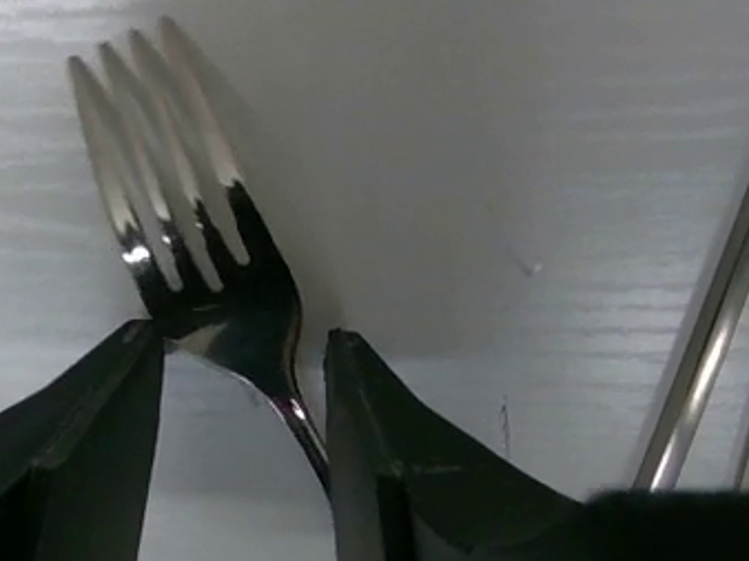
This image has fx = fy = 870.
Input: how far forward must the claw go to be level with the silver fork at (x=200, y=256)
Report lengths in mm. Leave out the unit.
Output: 7
